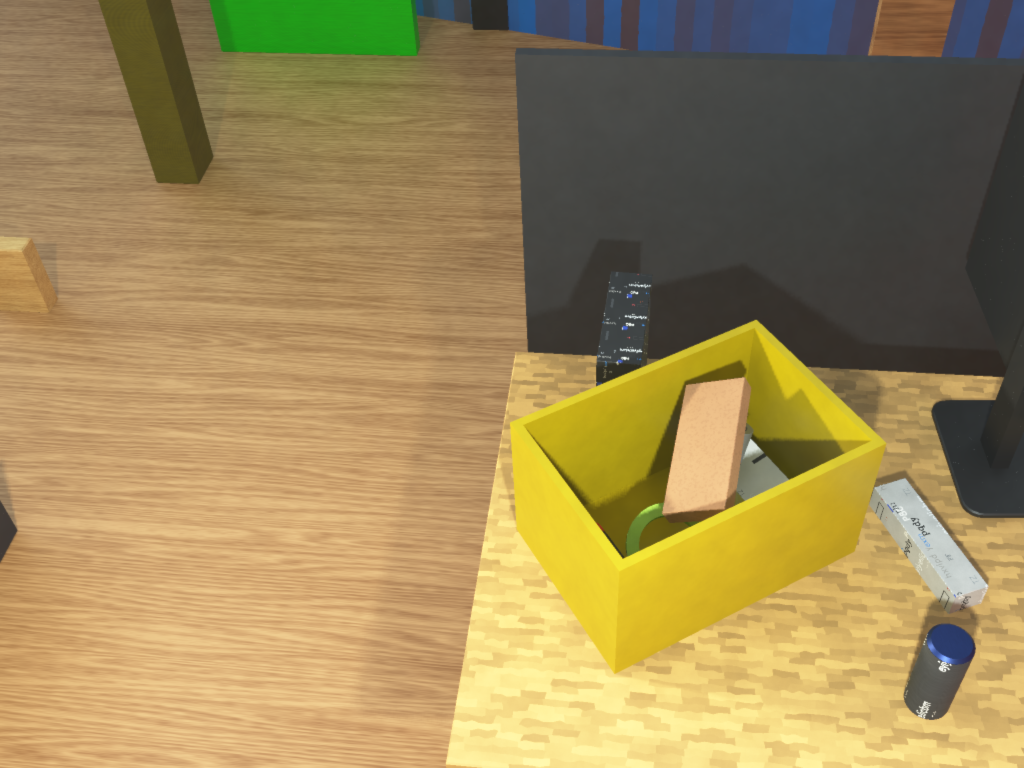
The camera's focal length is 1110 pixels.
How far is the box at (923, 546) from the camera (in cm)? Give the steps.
Real size: about 5.9 cm
Endpoints: (909, 558), (945, 531)
Size in pixels = sqrt((945 - 909)^2 + (558 - 531)^2) = 45 px
Distance from the camera = focal length * real size / size in pixels = 1110 * 5.9 / 45 = 145.5 cm
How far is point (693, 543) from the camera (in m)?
1.277
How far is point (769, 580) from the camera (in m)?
1.436
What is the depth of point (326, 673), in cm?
244.8
